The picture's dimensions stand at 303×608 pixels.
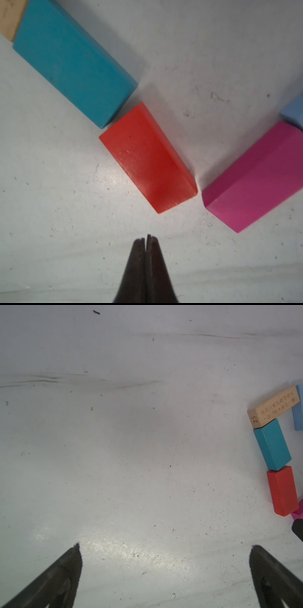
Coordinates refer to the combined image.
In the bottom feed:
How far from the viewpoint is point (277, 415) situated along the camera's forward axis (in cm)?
21.6

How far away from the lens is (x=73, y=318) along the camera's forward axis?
167mm

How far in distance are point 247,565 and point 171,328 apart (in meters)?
0.304

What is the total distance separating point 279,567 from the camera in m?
0.072

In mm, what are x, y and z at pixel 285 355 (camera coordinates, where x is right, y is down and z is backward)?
(189, -133, -232)

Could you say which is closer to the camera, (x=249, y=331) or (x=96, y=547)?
(x=96, y=547)

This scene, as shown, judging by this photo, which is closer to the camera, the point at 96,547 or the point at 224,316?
the point at 96,547

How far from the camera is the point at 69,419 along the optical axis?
0.562ft

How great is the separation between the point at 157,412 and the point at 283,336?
0.699 ft

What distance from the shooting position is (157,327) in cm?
18.7

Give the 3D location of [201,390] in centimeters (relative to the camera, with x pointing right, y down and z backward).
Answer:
(6.0, -7.5, -20.3)

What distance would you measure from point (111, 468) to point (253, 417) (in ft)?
0.618

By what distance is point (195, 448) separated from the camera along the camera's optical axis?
205mm

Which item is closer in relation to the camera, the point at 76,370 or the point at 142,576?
the point at 76,370

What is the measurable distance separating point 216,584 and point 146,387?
25.2 centimetres

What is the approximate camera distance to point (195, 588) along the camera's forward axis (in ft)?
0.711

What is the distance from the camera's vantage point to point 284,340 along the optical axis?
0.230m
